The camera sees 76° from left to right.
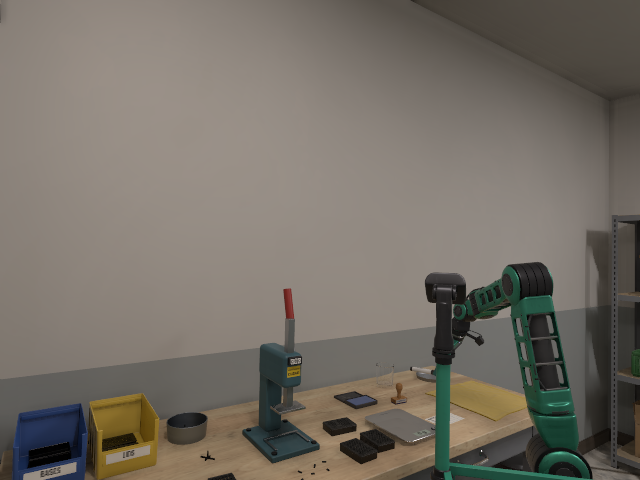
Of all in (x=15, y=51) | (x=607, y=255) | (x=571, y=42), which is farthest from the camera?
(x=607, y=255)

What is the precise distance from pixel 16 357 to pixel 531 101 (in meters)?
3.07

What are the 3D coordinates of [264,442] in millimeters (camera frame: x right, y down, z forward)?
(-165, 602, 1215)

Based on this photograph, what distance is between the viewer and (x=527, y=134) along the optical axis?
2.72 m

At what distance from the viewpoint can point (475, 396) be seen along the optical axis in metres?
1.69

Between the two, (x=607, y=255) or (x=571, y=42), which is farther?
(x=607, y=255)

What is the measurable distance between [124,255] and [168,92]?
589 millimetres

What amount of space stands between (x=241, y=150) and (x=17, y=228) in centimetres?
77.0

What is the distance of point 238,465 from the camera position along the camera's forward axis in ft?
3.66

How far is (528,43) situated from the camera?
2521 millimetres

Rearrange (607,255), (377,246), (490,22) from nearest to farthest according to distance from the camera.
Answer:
(377,246), (490,22), (607,255)

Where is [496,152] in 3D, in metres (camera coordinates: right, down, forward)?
(1.091, -0.541, 2.526)

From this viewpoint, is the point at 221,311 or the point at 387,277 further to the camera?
the point at 387,277

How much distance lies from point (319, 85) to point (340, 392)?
132.5 centimetres

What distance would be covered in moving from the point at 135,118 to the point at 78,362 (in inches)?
31.99

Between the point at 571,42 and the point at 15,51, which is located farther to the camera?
the point at 571,42

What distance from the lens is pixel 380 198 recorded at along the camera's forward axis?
6.533 feet

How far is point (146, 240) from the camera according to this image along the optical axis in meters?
1.40

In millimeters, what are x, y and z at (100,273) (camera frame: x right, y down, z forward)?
(-709, 108, 1319)

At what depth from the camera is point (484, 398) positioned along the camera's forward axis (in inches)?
65.76

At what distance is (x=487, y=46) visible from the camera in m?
2.48

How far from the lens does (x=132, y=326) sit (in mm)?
1370

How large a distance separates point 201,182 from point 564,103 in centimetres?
280.1
